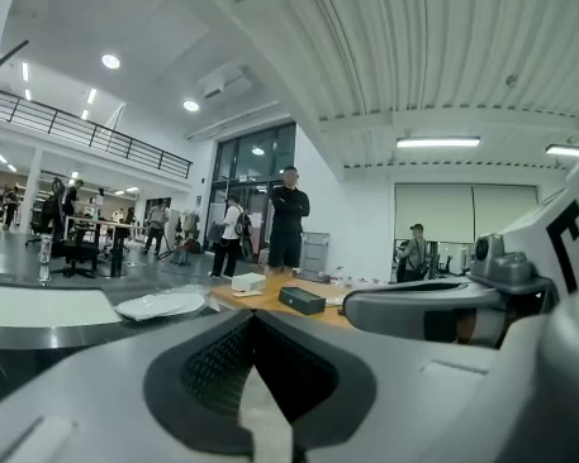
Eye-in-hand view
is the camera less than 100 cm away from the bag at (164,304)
yes
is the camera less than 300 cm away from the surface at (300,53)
yes
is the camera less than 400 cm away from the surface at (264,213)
no
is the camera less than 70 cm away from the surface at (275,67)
no
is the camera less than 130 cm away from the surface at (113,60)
no
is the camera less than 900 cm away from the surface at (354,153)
yes
